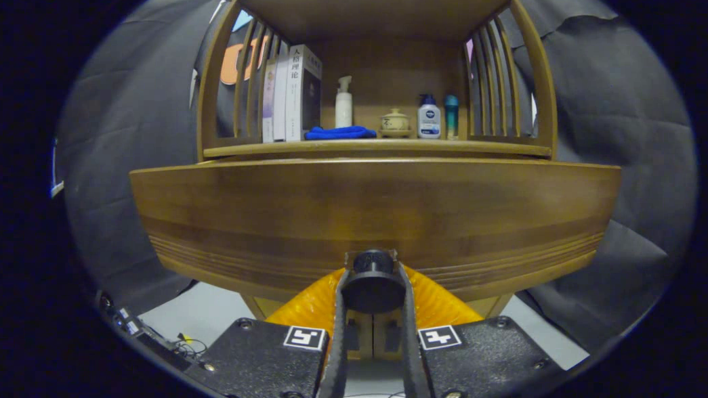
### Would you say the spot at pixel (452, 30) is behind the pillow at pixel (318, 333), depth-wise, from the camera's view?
I don't see the pillow anywhere in the frame.

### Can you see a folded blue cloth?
yes

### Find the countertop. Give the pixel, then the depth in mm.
(378, 146), 237 millimetres

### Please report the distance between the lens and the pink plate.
There isn't a pink plate in this view.

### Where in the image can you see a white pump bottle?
(343, 102)

